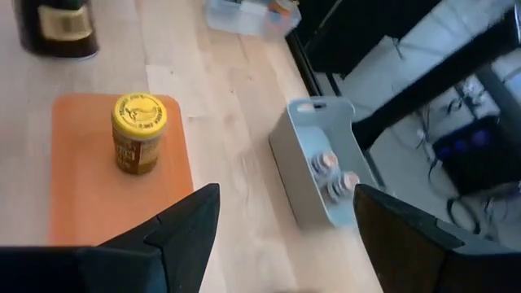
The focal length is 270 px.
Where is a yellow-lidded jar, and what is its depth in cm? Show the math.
Pixel: (140, 110)
Edges: (112, 133), (162, 133)
Size in pixels = 162 - 112 = 50 px
True size ≈ 4.8 cm
Depth = focal length * true size / size in pixels = 270 * 4.8 / 50 = 25.9 cm
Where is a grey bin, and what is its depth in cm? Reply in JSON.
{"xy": [312, 131], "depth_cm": 48.6}
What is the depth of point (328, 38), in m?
1.651
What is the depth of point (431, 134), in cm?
231.1
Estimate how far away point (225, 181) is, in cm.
37.6
